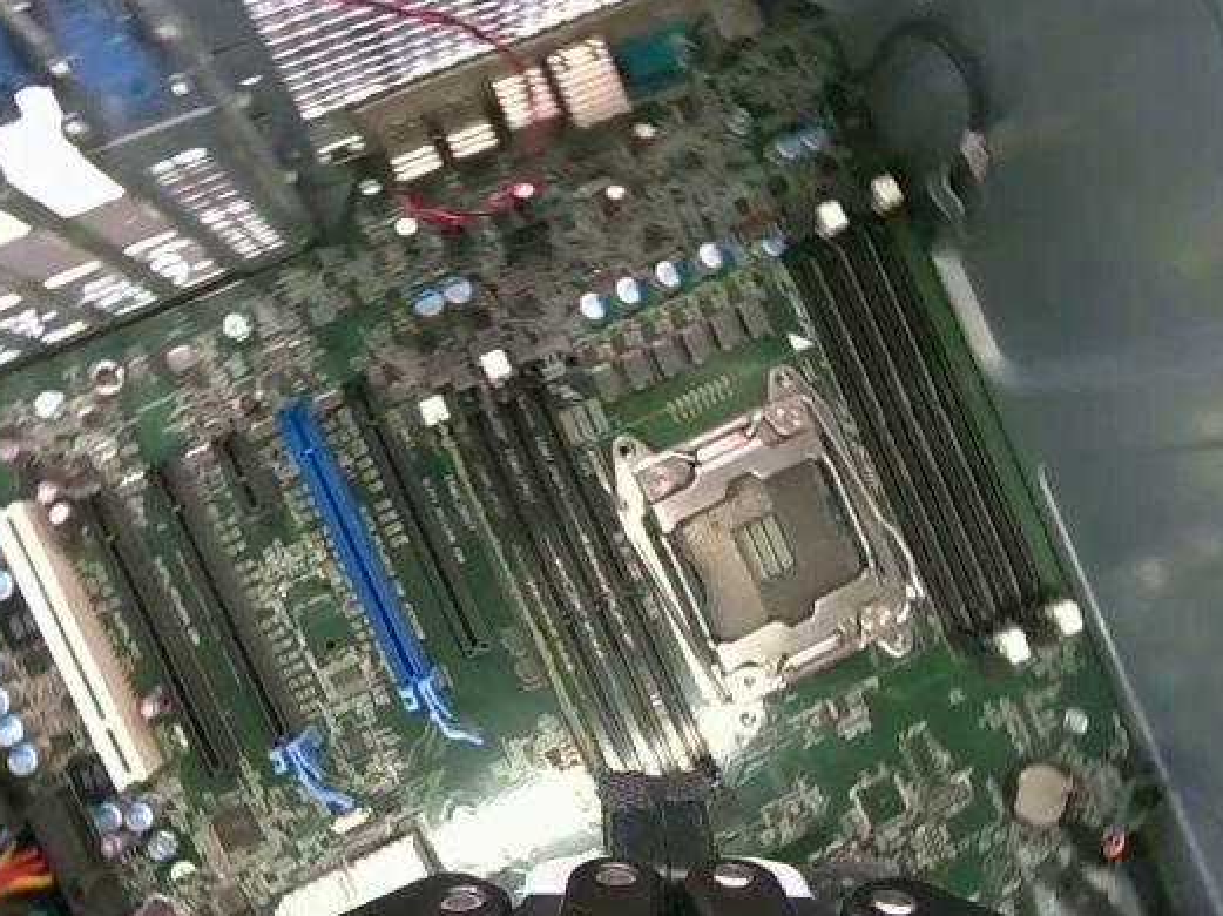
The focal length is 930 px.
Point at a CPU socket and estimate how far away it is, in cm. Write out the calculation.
Location: (754, 520)
Endpoints: (707, 432), (831, 661)
Size in pixels = √((831 - 707)² + (661 - 432)²) = 260 px
True size ≈ 8.3 cm
Distance = focal length · true size / size in pixels = 930 · 8.3 / 260 = 29.7 cm
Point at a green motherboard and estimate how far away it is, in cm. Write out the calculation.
Location: (512, 384)
Endpoints: (83, 796), (989, 407)
Size in pixels = √((989 - 83)² + (796 - 407)²) = 986 px
True size ≈ 30.6 cm
Distance = focal length · true size / size in pixels = 930 · 30.6 / 986 = 28.9 cm
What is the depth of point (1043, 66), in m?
0.226
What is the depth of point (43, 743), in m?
0.267
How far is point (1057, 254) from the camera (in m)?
0.254
